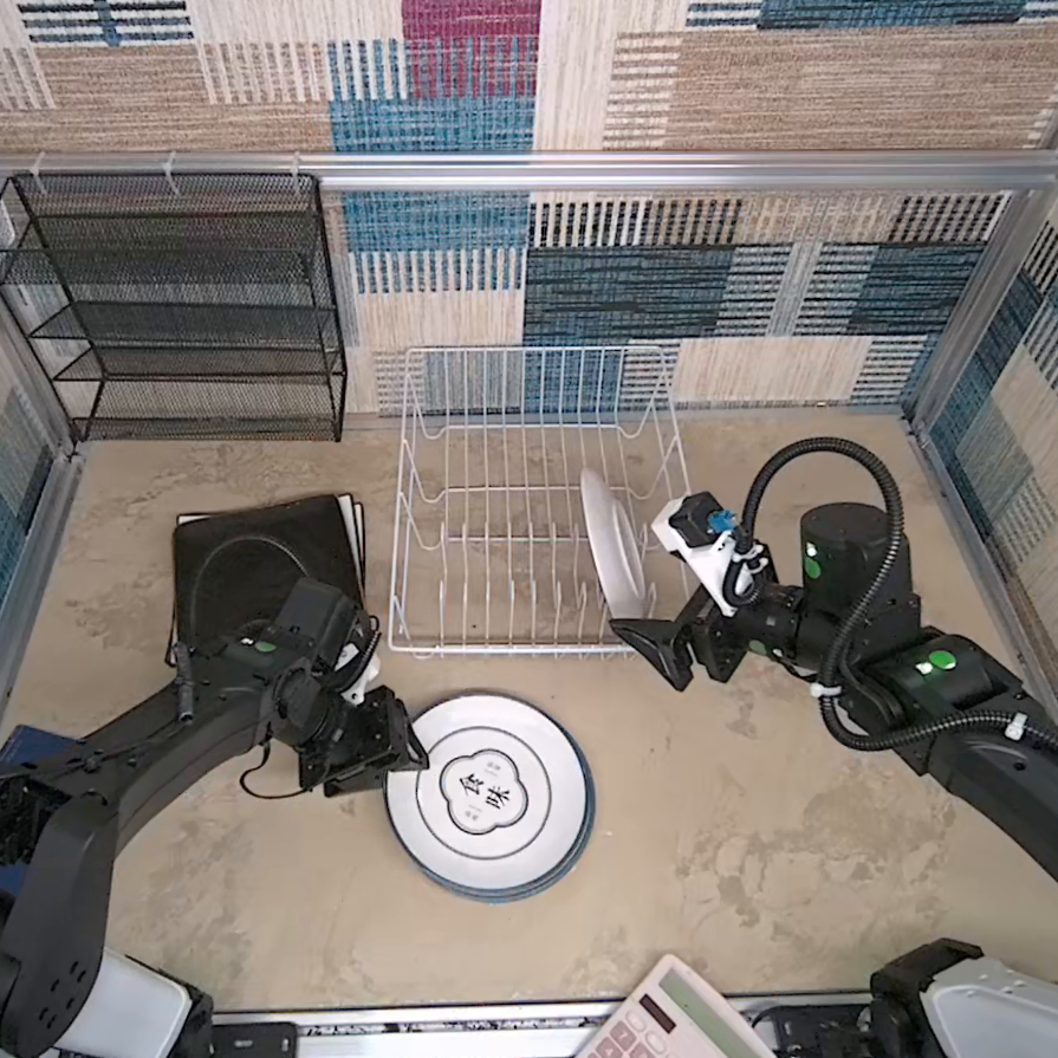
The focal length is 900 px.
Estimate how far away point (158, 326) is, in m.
1.15
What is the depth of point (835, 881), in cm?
84.9
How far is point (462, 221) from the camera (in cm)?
103.8
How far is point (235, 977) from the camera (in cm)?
80.2
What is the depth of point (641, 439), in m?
1.20
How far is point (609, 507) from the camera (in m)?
0.94
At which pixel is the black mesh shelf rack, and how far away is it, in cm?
(122, 292), 110.7 cm
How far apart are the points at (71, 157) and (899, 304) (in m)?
0.99
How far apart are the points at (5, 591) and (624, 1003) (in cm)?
85.0
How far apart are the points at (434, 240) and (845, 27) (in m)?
0.47
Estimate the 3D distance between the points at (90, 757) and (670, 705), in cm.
63.2
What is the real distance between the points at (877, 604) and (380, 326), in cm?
74.9
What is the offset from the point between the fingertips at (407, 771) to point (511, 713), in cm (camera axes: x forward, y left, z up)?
5.0, -10.3, 4.4
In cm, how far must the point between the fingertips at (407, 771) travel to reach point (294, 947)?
18.3
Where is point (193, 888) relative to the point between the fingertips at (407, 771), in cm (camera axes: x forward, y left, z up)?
-1.6, 20.1, -10.6
